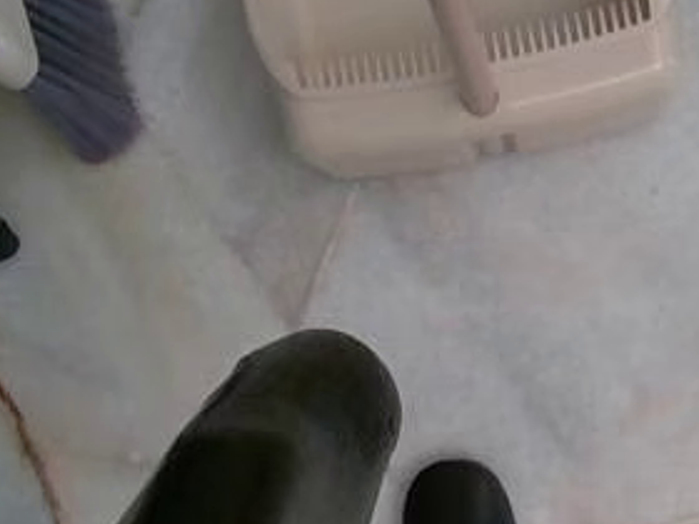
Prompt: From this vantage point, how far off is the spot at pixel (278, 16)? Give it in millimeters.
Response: 683

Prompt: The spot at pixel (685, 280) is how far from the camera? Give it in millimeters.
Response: 626

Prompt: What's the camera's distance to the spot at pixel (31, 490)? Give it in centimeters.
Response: 70.7

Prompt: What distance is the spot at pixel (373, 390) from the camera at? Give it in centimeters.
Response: 10.0

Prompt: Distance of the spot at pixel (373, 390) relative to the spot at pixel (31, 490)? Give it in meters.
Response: 0.658

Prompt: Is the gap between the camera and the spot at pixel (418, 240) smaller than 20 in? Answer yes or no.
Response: No.

